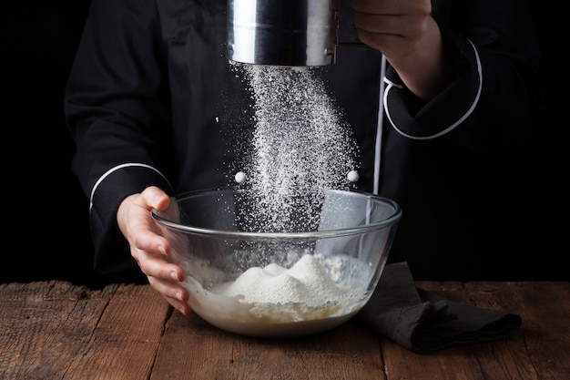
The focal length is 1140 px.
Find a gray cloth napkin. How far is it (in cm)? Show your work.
Pixel: (429, 316)
Edge pixels: (369, 302), (509, 333)
Size in the image = √((509 - 369)² + (333 - 302)²) = 143 px
Real size ≈ 14.8 cm
Distance = focal length · real size / size in the image = 1140 · 14.8 / 143 = 118.0 cm
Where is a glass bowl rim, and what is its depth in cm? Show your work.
Pixel: (281, 234)
Edge pixels: (154, 218), (400, 218)
Size in the image = 400 - 154 = 246 px
Real size ≈ 24.6 cm
Distance = focal length · real size / size in the image = 1140 · 24.6 / 246 = 114.0 cm
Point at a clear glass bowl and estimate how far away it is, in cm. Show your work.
Pixel: (279, 257)
Edge pixels: (172, 257), (387, 255)
Size in the image = √((387 - 172)² + (257 - 255)²) = 215 px
Real size ≈ 21.9 cm
Distance = focal length · real size / size in the image = 1140 · 21.9 / 215 = 116.1 cm
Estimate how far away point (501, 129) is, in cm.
147.3
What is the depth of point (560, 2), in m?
1.76
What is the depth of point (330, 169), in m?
1.45
